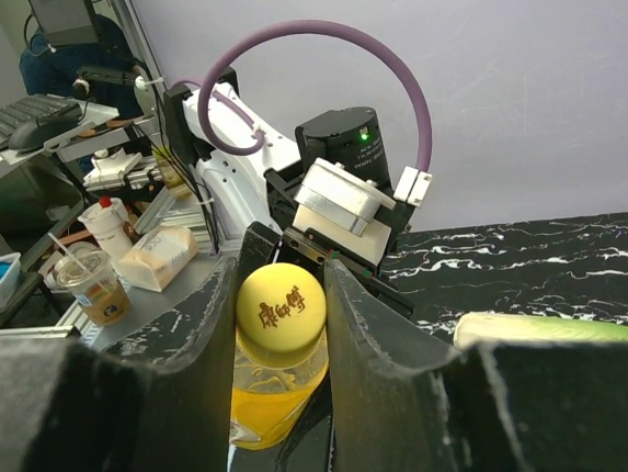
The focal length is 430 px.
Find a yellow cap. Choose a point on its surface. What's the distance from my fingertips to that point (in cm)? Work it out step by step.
Where the fingertips would meet: pixel (285, 269), depth ~ 14.9 cm
Yellow cap: pixel (282, 312), depth ~ 12.7 cm
Forward = object depth - fingertip depth = 12.7 - 14.9 = -2.2 cm
Right of the fingertips ~ -0.1 cm
Down from the fingertips ~ 1.0 cm
Total distance = sqrt(forward**2 + right**2 + down**2) = sqrt((-2.2)**2 + (-0.1)**2 + 1.0**2) = 2.4 cm
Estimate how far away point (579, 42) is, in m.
0.648
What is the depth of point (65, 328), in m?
0.810
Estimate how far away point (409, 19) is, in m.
0.678
